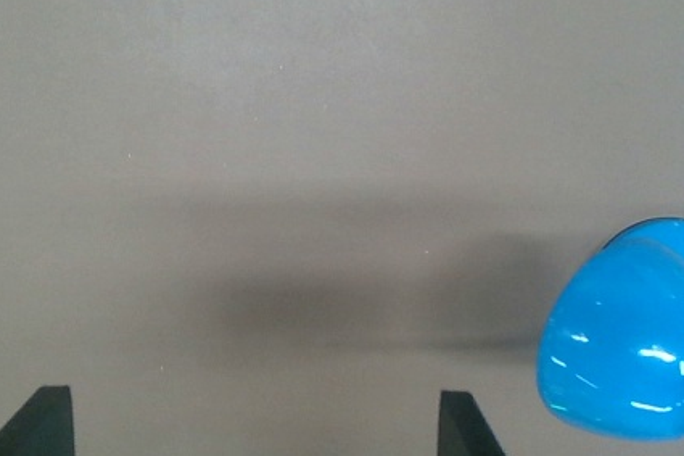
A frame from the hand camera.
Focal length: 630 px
Prompt: distance from camera to the lamp near (644, 360)? No need to be exact. Say it as you would aloud.
Response: three hundred nine millimetres

Prompt: Would a move to the left bring the gripper in line with the lamp near (644, 360)? Answer yes or no.
Response: no

